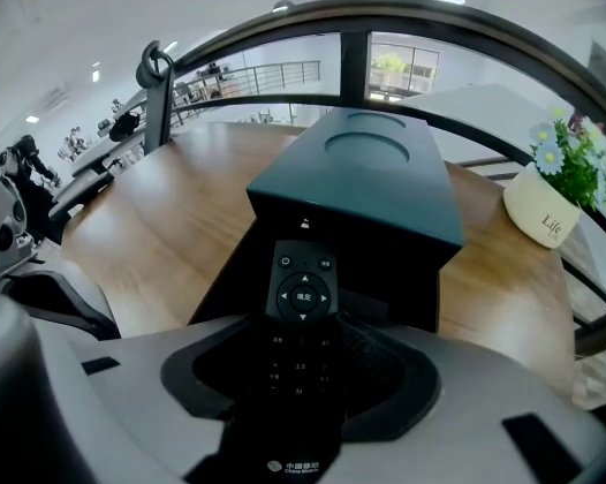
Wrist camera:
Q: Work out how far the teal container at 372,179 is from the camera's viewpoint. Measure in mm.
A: 114 mm
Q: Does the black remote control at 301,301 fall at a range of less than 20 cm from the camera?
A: yes
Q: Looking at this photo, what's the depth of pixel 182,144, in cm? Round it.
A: 39 cm
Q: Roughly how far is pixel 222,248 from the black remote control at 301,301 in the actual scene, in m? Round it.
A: 0.11 m
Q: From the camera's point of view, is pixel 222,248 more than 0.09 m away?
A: yes
